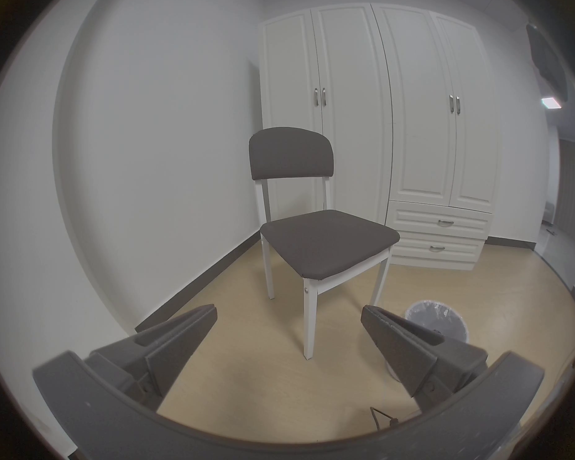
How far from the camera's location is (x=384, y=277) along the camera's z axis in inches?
21.43

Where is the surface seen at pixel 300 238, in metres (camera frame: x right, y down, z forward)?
(0.039, 0.026, 0.472)

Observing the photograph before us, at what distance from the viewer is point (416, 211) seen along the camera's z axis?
2.600ft

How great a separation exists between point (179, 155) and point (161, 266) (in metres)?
0.554

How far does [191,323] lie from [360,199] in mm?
1008

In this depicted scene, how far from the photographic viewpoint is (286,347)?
0.553 meters

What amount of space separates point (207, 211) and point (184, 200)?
171 millimetres

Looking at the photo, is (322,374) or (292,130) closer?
(322,374)

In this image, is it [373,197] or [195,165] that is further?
[373,197]

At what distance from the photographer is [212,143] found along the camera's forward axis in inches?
33.13

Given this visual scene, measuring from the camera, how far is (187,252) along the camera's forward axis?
0.786m

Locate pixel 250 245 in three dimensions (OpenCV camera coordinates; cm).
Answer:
(-31.6, 13.5, 135.3)

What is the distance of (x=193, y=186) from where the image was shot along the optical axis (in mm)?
775

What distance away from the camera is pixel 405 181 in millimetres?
769

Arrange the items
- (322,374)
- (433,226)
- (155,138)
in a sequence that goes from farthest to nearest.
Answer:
(433,226)
(155,138)
(322,374)

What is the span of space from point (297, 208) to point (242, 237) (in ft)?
1.635

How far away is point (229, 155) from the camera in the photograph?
99.4cm

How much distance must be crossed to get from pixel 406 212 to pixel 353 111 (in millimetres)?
664

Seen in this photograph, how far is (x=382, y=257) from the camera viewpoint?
48.0cm

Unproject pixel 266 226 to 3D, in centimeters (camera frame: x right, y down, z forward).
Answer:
(-7.7, -1.1, 58.6)

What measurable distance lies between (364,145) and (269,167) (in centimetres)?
59.6

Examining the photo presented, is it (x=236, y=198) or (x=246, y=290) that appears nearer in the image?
(x=246, y=290)

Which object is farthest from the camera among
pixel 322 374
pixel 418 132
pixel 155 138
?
pixel 418 132
